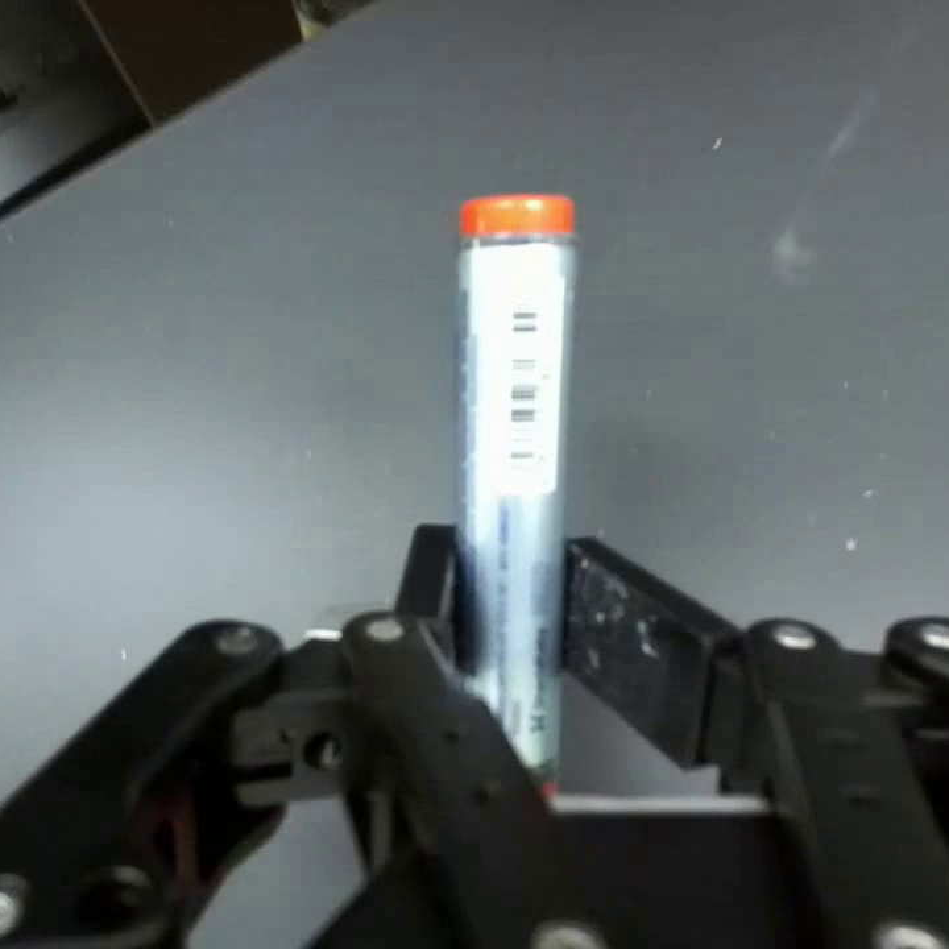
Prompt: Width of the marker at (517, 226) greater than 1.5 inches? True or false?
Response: false

